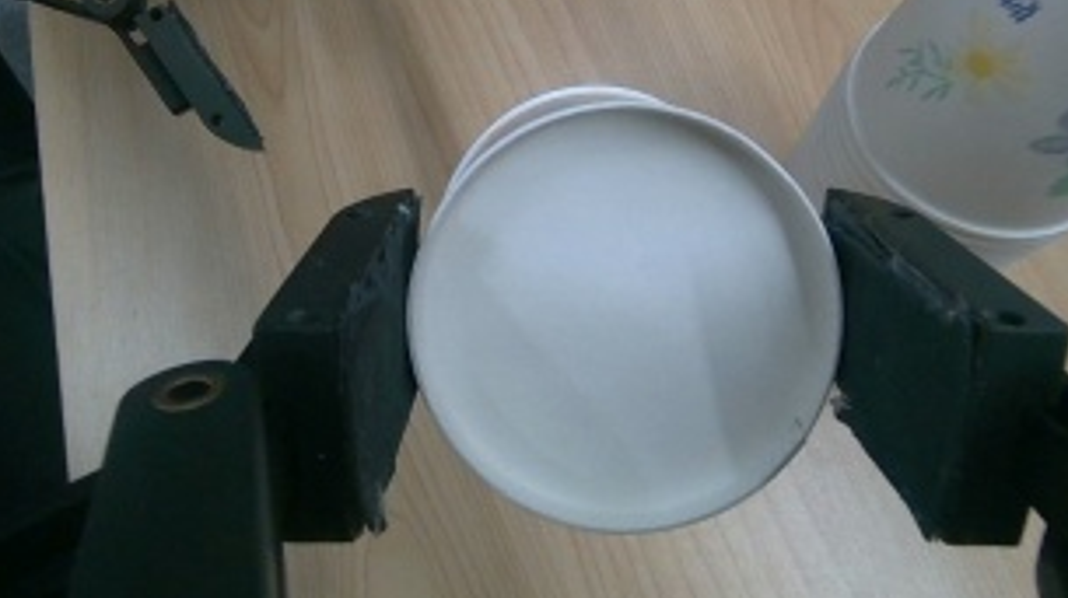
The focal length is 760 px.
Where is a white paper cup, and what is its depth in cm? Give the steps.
Position in the image: (628, 299)
Opposite edges: (411, 314), (838, 314)
Apparent size = 838 - 411 = 427 px
Physical size: about 4.9 cm
Distance = focal length * physical size / apparent size = 760 * 4.9 / 427 = 8.7 cm
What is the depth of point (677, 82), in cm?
31.8
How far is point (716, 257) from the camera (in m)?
0.087
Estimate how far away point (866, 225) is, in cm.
8.9
